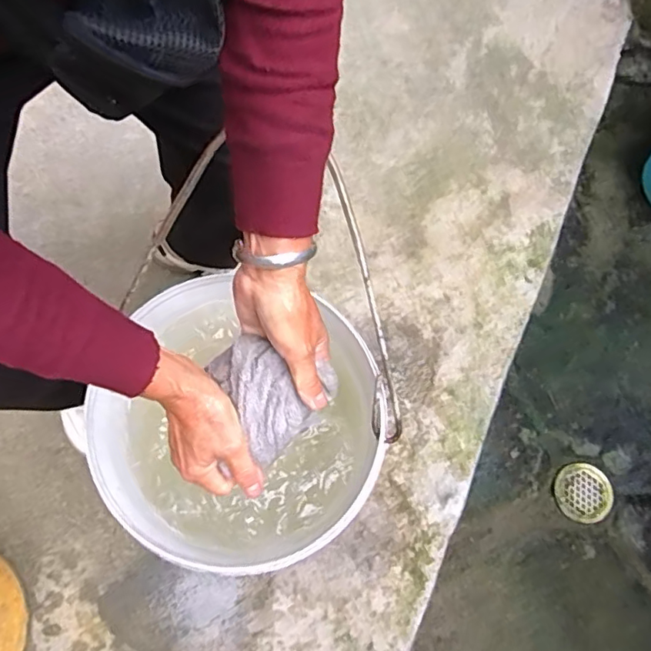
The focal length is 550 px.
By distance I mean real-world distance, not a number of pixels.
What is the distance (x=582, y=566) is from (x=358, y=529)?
0.509 meters

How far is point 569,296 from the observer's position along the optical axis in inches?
48.83

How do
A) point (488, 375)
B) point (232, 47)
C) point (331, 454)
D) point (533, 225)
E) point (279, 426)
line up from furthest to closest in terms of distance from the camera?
point (533, 225) > point (488, 375) > point (331, 454) > point (279, 426) > point (232, 47)

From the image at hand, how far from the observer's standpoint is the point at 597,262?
4.182 ft

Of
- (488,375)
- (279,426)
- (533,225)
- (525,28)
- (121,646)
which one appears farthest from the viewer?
(525,28)

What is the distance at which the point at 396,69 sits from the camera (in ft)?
3.663

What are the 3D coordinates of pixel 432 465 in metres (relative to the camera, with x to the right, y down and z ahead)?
(0.175, 0.230, 0.911)

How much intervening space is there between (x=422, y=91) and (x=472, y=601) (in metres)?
0.999

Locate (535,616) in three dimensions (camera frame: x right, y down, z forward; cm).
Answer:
(39.9, 55.2, 105.0)

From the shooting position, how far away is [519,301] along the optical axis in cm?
100.3

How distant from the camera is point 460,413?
938mm

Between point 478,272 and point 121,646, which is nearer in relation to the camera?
point 121,646

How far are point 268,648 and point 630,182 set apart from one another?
129.0 centimetres

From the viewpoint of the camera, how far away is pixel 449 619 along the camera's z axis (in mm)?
1040

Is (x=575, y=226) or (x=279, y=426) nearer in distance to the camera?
(x=279, y=426)

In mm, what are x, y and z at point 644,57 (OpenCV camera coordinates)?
(752, -632, 1307)

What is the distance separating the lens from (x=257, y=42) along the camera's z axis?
32.0cm

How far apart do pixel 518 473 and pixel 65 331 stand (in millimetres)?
999

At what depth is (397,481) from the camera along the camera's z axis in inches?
35.79

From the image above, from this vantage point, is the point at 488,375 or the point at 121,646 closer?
the point at 121,646

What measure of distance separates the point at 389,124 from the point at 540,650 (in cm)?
103.4

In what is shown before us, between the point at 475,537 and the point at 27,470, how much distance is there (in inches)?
32.35

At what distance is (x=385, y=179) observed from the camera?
1053mm
